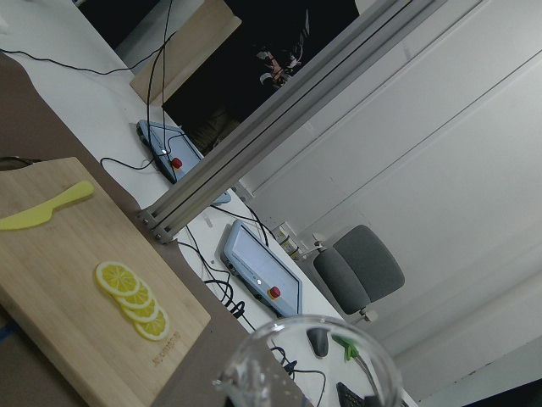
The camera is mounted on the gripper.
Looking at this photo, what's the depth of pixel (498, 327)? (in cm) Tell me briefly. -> Looking through the camera, pixel (498, 327) is about 211.5 centimeters away.
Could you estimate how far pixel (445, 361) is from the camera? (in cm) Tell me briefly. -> The distance between the lens and pixel (445, 361) is 218.1 centimeters.
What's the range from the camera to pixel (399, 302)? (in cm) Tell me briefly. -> The distance from the camera to pixel (399, 302) is 266.5 centimeters.
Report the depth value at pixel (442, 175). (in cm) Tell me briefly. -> Pixel (442, 175) lies at roughly 239.8 centimeters from the camera.
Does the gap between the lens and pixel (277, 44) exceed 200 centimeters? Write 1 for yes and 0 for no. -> 0
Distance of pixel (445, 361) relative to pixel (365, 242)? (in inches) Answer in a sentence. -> In the real scene, pixel (365, 242) and pixel (445, 361) are separated by 30.8 inches, point to point.
